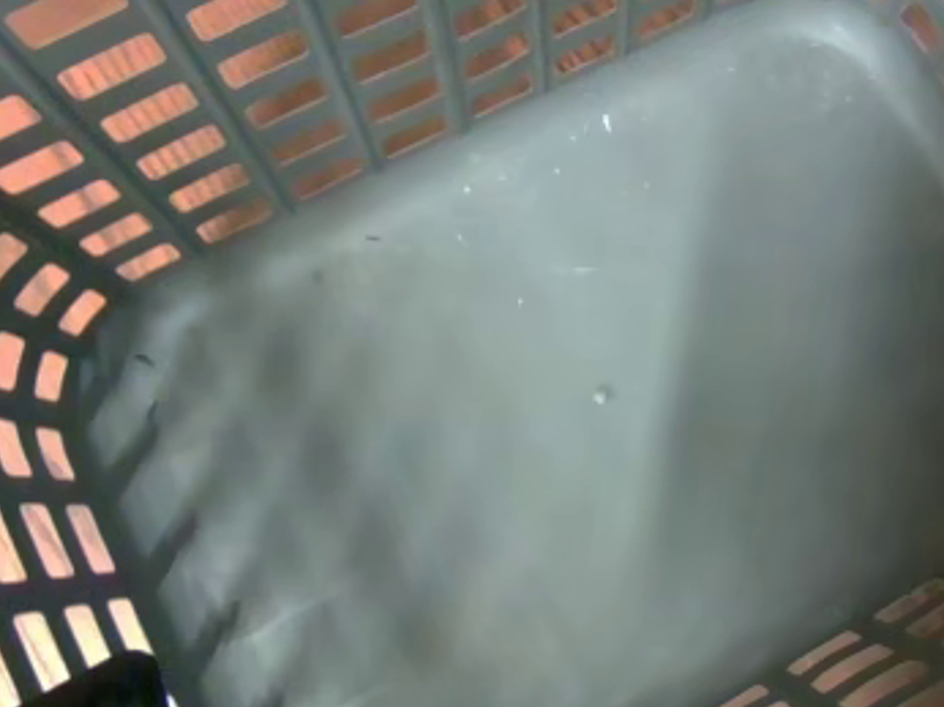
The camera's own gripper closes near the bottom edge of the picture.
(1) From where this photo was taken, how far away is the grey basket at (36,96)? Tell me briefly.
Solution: 21.3 centimeters, roughly.
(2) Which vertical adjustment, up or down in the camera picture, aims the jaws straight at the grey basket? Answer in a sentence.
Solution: Move the hand up.
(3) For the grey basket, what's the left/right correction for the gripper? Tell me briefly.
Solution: About 12.8 centimeters to the left.
